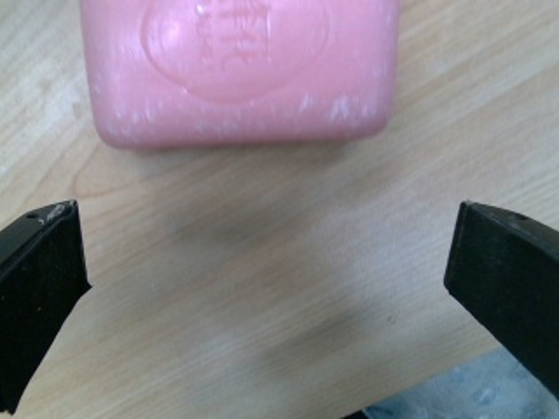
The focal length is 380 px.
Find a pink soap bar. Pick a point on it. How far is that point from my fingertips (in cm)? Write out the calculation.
Where the fingertips would meet: pixel (259, 216), depth ~ 11.2 cm
Pink soap bar: pixel (215, 72), depth ~ 9.0 cm
Forward = object depth - fingertip depth = 9.0 - 11.2 = -2.2 cm
Right of the fingertips ~ -1.2 cm
Down from the fingertips ~ -3.4 cm
Straight-line distance = sqrt(forward**2 + right**2 + down**2) = sqrt((-2.2)**2 + (-1.2)**2 + (-3.4)**2) = 4.2 cm
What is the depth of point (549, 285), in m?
0.065
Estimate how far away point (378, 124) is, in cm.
9.2
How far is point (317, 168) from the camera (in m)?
0.123
